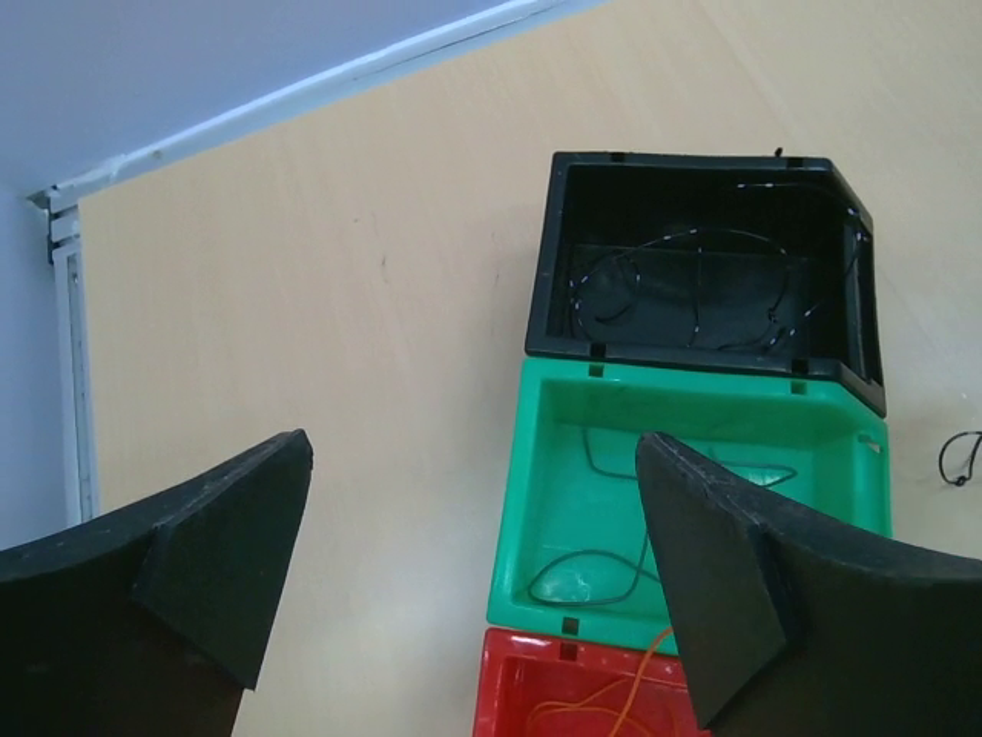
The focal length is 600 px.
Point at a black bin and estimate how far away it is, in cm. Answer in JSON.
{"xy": [728, 264], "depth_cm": 36.7}
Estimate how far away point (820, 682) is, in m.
0.06
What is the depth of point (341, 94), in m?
0.48
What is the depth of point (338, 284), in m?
0.41
